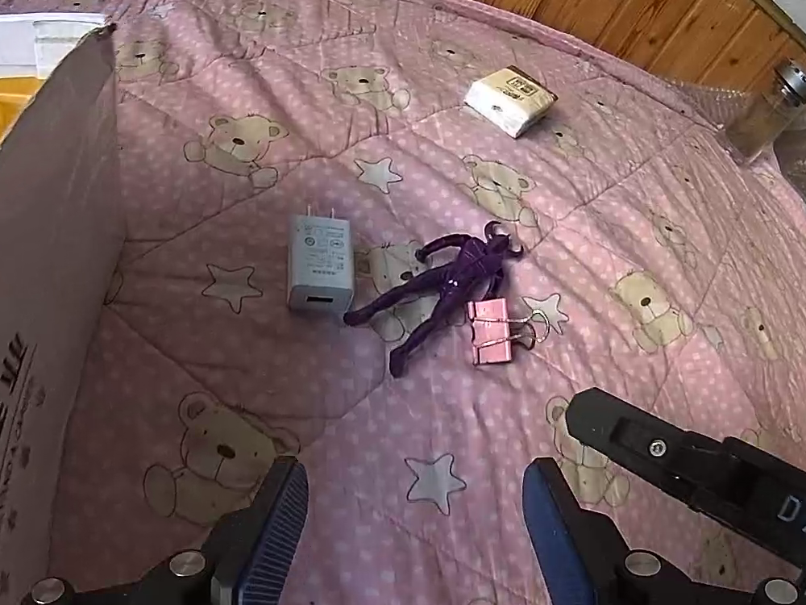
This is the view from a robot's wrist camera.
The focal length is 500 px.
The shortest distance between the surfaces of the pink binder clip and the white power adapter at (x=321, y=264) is 6 centimeters.
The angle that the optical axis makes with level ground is 53°.
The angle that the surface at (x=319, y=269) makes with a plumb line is 89°.
